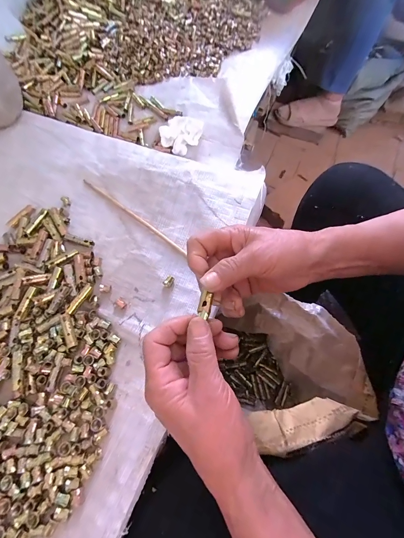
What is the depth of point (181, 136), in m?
0.421
